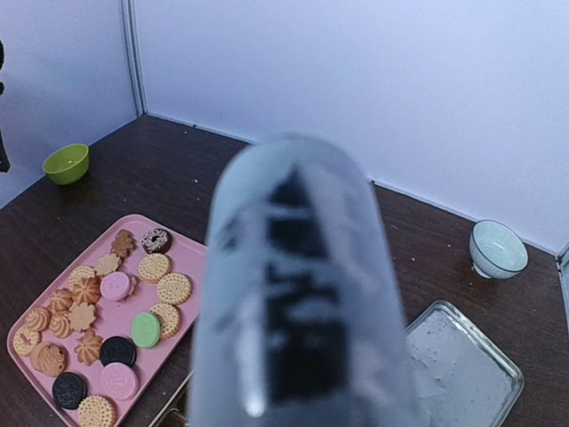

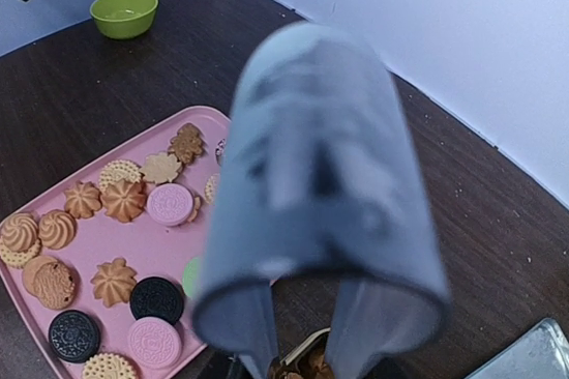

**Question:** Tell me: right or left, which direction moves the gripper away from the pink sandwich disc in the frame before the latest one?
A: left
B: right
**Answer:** B

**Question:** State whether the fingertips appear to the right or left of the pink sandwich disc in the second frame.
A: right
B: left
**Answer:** A

